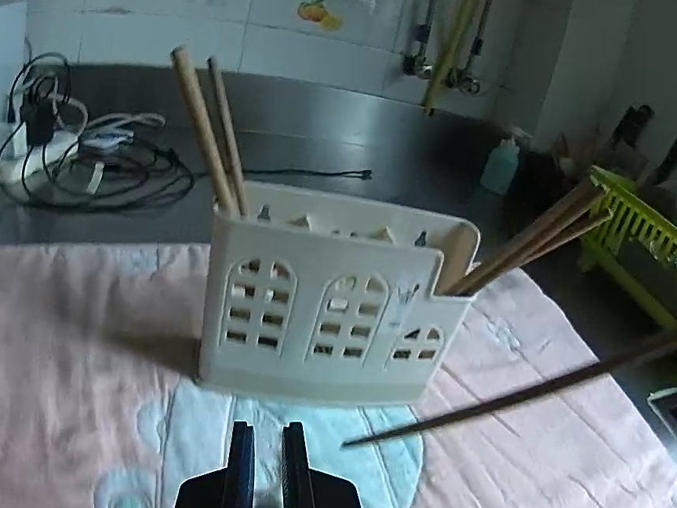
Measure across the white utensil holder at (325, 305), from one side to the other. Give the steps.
True size: about 15.6 cm
Edges: (322, 402), (350, 196)
Size in the image = sqrt((350 - 322)^2 + (402 - 196)^2) = 208 px
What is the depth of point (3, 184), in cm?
59.8
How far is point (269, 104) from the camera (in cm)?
95.0
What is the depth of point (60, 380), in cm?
33.5
